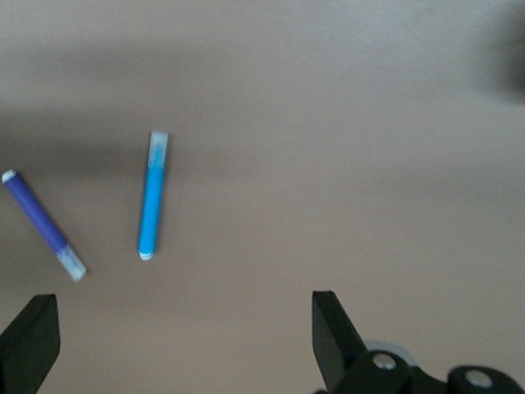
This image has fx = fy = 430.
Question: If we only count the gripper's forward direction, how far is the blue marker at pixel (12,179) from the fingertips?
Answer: about 26.6 centimeters

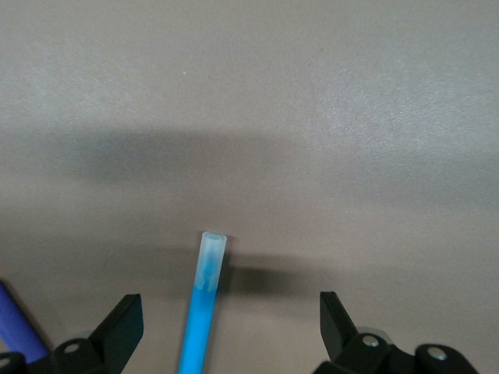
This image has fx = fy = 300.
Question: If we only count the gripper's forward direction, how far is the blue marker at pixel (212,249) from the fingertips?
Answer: about 2.8 centimeters

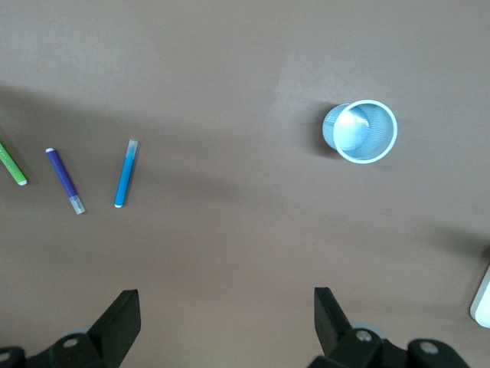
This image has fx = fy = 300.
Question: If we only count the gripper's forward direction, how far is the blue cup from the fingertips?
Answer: about 35.0 centimeters

